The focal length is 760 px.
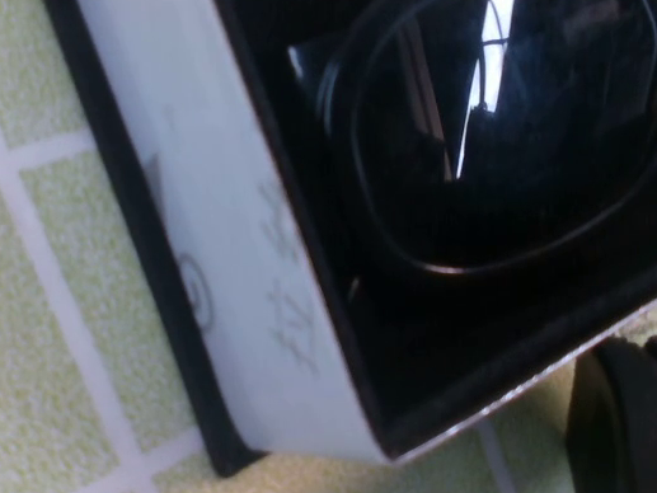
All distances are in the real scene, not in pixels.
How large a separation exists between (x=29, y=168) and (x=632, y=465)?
8.0 centimetres

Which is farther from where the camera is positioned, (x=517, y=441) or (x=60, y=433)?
(x=517, y=441)

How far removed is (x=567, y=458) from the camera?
127 millimetres

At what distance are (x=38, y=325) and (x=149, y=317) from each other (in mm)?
14

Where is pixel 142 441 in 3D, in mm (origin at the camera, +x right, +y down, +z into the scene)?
(-24, 25, 101)

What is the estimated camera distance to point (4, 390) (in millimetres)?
95

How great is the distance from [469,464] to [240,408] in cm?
4.2

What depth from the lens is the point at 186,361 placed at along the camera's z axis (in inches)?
3.94

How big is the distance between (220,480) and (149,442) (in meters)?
0.01

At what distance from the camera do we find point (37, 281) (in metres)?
0.10

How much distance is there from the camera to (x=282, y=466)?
107 millimetres

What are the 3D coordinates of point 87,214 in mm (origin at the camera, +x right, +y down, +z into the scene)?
(-32, -4, 102)

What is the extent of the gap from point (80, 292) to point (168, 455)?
0.02 meters

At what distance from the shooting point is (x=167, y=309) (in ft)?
0.33

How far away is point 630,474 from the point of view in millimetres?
76

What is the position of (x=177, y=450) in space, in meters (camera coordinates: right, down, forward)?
(-0.020, 0.027, 0.102)

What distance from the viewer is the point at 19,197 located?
0.326 feet

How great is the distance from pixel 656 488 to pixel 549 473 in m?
0.06

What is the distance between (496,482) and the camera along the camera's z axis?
0.12 m

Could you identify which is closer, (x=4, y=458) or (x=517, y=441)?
(x=4, y=458)
